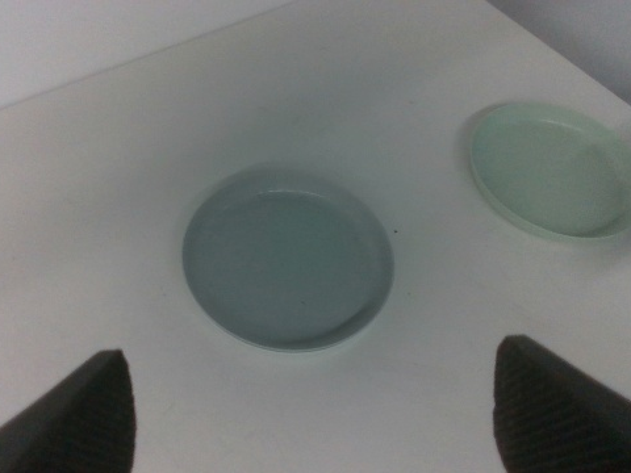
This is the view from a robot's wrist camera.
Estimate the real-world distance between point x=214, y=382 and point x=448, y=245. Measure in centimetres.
25.8 cm
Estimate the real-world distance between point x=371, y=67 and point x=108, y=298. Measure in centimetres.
43.1 cm
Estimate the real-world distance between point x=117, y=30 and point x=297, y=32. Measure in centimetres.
23.3 cm
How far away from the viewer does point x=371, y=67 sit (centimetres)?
74.5 cm
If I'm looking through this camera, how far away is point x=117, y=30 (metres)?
0.657 m
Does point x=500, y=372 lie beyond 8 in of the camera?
no
